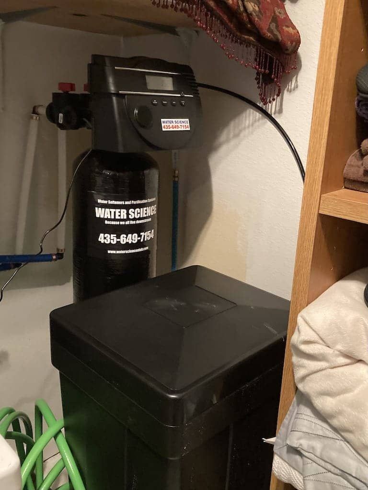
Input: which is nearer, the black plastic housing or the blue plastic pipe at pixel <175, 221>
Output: The black plastic housing.
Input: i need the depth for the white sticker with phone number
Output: Approximately 5.6 ft.
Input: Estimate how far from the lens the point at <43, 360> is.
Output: Approximately 7.2 ft.
